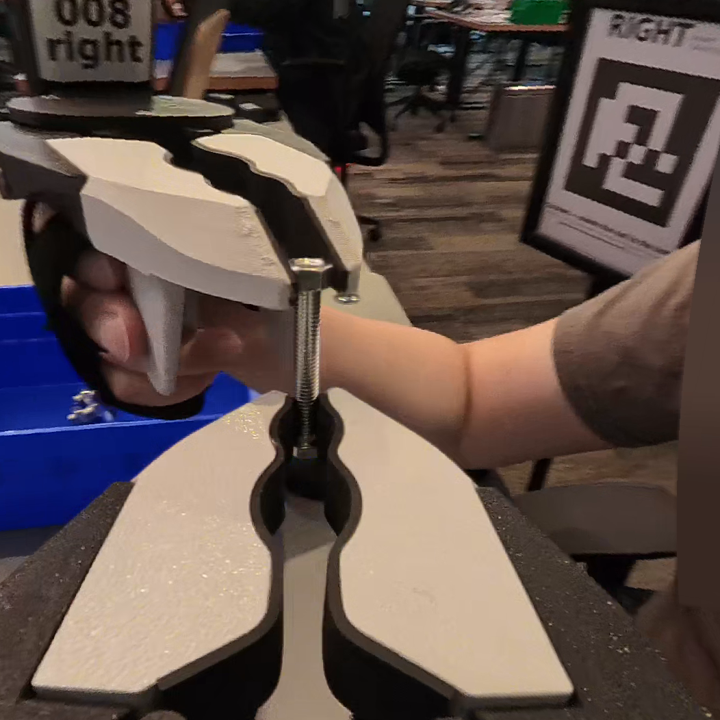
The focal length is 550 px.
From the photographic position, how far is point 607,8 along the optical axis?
2.266 ft

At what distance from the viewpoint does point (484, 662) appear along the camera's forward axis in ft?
0.212

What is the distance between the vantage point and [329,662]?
2.81 inches

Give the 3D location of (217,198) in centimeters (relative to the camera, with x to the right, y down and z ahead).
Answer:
(-3.1, -3.3, 11.9)

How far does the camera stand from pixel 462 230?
2973 mm

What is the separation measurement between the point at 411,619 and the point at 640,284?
1.133 feet

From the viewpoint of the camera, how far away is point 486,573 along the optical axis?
0.078 meters

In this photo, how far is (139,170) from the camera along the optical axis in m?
0.131

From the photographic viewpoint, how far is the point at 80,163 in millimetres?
132

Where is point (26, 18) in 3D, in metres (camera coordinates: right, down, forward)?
(-0.108, -0.107, 0.183)

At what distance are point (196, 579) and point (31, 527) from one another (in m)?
0.388

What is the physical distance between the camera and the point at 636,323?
1.157 ft
